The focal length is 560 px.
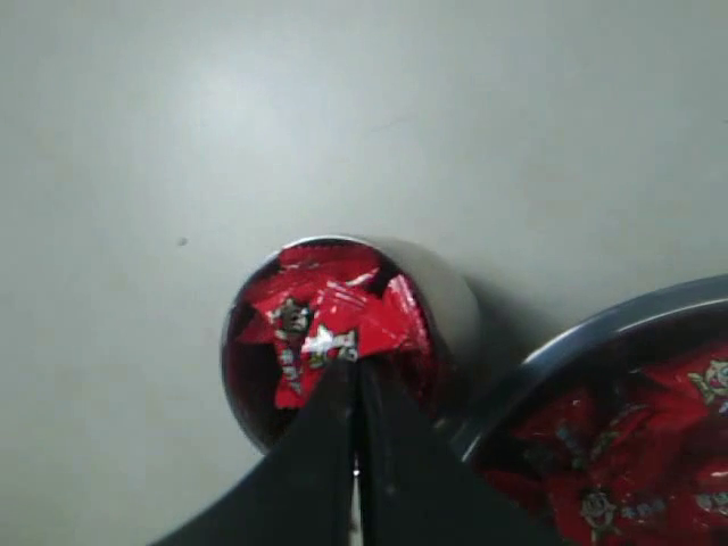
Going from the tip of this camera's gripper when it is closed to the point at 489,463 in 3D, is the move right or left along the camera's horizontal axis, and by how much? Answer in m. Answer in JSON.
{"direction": "right", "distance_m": 0.042}

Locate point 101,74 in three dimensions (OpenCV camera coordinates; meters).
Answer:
(-0.139, -0.093, 0.301)

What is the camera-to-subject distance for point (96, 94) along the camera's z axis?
30.1 centimetres

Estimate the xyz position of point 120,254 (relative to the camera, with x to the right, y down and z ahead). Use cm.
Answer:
(-12.2, 0.3, 28.4)

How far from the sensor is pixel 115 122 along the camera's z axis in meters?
0.29

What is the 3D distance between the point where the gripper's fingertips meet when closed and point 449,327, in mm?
46

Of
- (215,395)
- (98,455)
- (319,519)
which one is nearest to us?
(319,519)

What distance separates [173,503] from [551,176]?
21.7 centimetres

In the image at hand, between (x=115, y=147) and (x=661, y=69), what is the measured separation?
9.89 inches

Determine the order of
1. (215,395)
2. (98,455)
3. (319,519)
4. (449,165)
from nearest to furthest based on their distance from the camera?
(319,519)
(449,165)
(215,395)
(98,455)

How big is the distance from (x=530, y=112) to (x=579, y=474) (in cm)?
13.0

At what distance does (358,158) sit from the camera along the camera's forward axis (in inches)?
9.47

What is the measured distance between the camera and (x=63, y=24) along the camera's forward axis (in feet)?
1.04

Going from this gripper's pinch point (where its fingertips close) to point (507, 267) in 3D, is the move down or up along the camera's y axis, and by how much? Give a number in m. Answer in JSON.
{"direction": "up", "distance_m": 0.025}

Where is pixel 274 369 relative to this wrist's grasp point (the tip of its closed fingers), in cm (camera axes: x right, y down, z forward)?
(-2.7, 0.6, 5.5)

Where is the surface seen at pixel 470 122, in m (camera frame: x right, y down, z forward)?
(0.043, -0.051, 0.224)

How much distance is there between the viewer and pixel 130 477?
0.27 m

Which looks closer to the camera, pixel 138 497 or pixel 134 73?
pixel 138 497

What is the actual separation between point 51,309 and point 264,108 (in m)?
0.16

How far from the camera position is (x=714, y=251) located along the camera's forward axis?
189 millimetres

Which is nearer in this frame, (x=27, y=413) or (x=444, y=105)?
(x=444, y=105)

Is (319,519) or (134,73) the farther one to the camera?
(134,73)

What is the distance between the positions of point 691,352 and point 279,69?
20.0cm

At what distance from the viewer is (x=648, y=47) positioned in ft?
0.67

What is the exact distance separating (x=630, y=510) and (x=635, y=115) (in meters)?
0.13

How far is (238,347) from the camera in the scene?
16.6 centimetres

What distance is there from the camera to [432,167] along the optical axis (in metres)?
0.23
